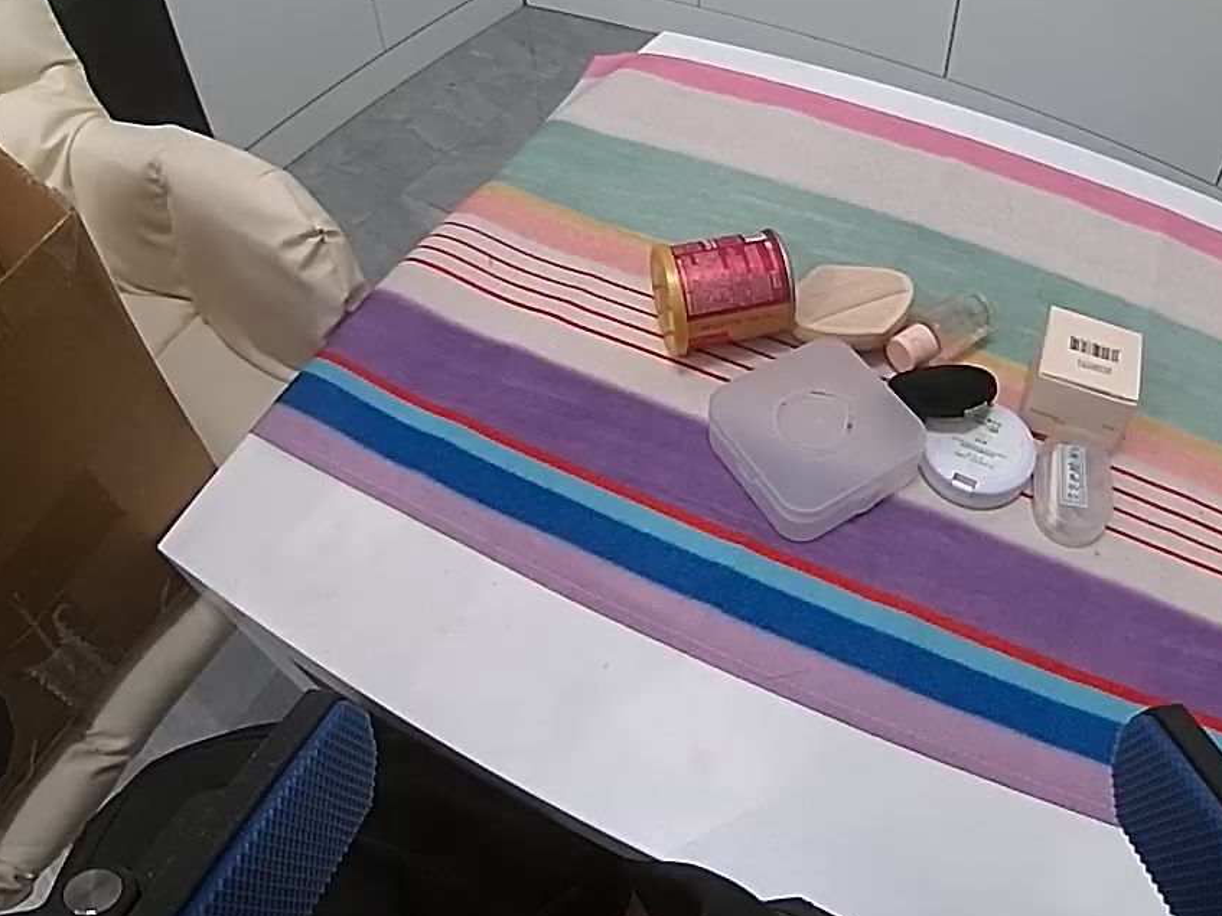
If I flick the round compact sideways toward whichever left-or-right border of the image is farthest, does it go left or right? left
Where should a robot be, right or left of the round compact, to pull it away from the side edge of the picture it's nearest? left
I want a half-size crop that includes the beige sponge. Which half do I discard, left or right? left
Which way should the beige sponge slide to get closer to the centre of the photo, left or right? left
